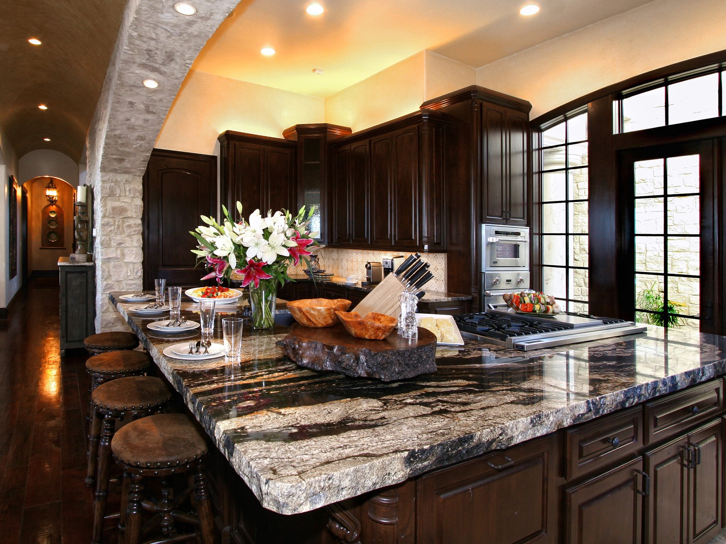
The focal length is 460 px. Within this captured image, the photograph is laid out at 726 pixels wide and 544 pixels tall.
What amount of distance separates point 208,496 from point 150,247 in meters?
4.20

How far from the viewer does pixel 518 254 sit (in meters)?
4.60

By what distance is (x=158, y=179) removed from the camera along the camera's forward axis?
17.5ft

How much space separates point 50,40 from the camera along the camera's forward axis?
178 inches

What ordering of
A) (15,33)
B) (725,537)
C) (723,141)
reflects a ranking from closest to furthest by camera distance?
(725,537) → (723,141) → (15,33)

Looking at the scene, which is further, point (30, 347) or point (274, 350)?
point (30, 347)

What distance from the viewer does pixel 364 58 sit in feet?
16.9

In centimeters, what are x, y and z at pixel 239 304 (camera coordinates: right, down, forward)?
(-81, 22, 306)

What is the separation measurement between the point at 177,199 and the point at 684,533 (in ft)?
17.7

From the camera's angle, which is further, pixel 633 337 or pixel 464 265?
pixel 464 265

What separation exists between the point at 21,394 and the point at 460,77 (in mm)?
5356

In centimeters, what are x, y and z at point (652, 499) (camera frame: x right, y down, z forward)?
(100, 78, 158)

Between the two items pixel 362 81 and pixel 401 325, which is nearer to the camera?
pixel 401 325

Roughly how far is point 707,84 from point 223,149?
4.80m

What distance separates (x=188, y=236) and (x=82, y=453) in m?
3.03

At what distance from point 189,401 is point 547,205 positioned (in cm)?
434

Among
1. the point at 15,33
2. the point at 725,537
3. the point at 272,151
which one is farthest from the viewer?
the point at 272,151

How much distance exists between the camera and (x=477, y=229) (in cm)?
437

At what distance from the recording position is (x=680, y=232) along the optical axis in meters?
3.62

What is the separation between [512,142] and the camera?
181 inches

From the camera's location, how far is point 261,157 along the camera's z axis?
5691 millimetres

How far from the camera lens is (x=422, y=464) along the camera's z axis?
92 cm

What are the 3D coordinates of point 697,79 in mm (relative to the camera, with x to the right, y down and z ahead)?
(2552, -1466, 3499)
